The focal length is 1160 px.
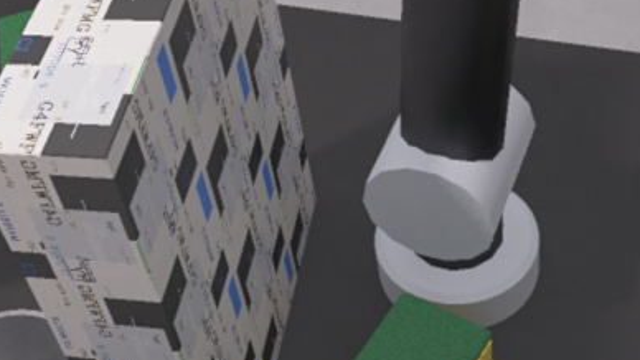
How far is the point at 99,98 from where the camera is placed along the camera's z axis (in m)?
0.44

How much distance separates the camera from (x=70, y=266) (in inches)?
18.91

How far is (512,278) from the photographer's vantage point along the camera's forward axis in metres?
0.67

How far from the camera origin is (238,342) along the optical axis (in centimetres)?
60.6

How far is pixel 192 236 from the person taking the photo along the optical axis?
0.52 m

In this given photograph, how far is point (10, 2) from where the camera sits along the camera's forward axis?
949 millimetres

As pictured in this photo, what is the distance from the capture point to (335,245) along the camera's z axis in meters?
0.74

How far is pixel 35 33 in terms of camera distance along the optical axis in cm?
47.3
